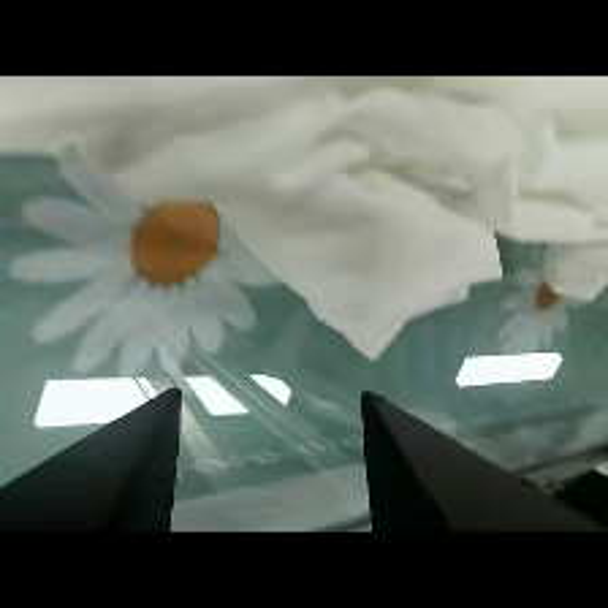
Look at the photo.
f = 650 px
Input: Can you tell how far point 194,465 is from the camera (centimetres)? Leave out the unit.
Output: 30.4
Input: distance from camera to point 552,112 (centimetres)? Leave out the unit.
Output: 36.0
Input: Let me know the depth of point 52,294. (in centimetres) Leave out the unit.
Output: 22.8
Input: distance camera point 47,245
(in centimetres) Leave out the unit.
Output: 22.1
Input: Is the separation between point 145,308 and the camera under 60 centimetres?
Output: Yes
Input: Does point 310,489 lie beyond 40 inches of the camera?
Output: No
